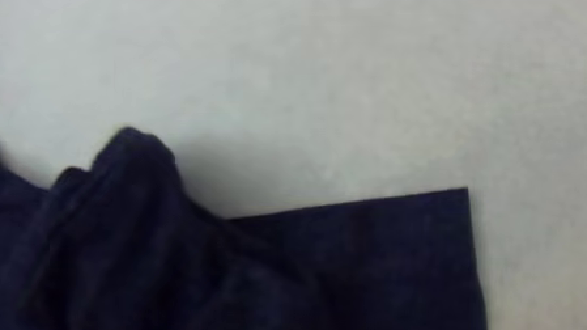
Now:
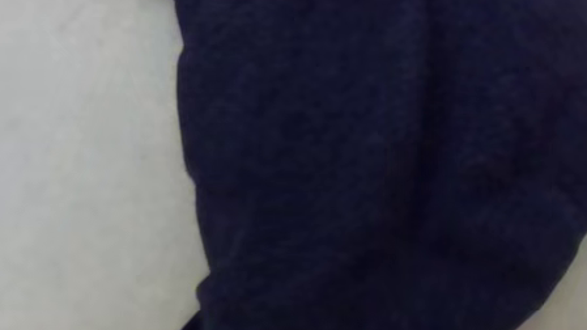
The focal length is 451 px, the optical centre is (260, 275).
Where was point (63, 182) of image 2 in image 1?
out of view
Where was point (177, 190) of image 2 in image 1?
out of view
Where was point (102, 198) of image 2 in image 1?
out of view
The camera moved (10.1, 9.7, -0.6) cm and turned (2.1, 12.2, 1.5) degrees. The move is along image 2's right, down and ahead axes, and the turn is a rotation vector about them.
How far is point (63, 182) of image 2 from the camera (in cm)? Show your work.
Match in image 1: out of view, so can't triangulate
Depth ≈ 13.3 cm
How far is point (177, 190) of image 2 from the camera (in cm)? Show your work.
Match in image 1: out of view, so can't triangulate
Depth ≈ 13.3 cm
